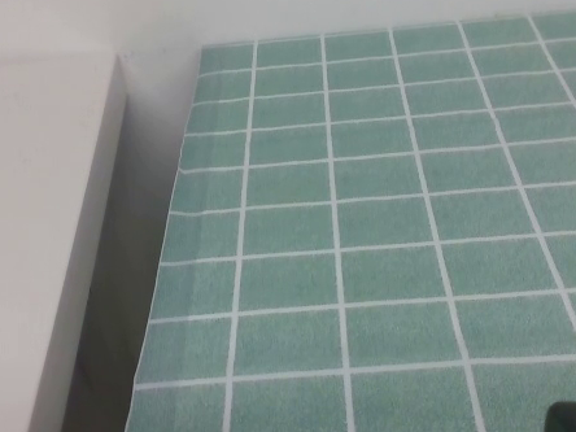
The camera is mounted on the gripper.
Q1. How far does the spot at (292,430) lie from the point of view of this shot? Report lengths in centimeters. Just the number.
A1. 30.3

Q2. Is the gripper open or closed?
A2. Can't tell from this view

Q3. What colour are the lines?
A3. White

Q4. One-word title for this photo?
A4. Grid

